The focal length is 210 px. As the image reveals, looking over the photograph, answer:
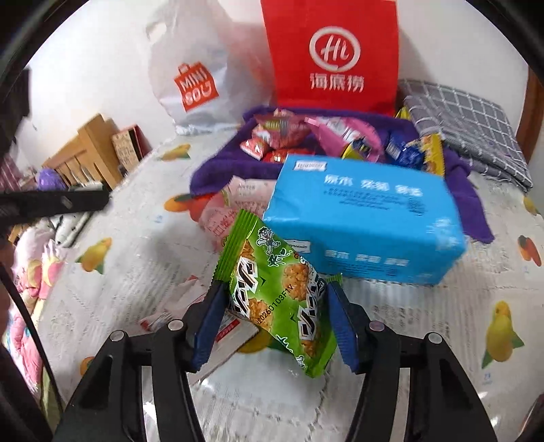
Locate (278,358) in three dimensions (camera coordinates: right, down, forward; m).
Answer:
(0.001, 0.089, 0.128)

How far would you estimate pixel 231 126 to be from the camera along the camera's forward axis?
15.61 inches

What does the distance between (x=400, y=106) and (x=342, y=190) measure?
338 mm

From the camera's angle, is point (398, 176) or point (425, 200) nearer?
point (425, 200)

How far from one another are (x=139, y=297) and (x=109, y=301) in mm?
49

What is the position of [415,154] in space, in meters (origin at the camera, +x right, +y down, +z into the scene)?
(0.161, -0.089, 0.192)

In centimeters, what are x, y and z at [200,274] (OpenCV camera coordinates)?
(-7.1, 4.0, 18.1)

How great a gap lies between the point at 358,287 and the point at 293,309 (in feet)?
0.272

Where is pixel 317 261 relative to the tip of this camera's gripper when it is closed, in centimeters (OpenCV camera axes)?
(3.0, -1.4, 2.8)

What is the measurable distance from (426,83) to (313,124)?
14.84 inches

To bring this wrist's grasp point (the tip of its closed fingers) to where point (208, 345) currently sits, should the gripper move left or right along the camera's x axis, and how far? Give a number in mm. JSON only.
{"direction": "left", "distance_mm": 30}

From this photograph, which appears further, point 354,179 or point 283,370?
point 354,179

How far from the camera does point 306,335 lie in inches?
3.76

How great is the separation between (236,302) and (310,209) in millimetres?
76

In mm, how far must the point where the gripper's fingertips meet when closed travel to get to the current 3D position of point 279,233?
38

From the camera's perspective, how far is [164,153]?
1.211ft

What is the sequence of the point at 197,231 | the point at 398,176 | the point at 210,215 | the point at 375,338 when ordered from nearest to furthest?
the point at 375,338, the point at 398,176, the point at 210,215, the point at 197,231

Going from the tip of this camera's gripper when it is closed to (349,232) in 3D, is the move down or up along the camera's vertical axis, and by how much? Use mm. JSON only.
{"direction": "up", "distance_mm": 36}

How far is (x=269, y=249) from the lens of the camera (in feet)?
0.352

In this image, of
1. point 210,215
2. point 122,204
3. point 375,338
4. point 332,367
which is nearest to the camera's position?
point 375,338

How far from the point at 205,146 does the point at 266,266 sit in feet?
1.106

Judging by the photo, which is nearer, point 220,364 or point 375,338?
point 375,338

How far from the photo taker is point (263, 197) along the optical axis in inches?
8.24

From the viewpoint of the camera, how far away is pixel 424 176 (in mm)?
148

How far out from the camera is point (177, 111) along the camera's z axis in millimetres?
366

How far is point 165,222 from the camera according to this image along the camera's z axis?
0.763 ft

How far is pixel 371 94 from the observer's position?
285mm
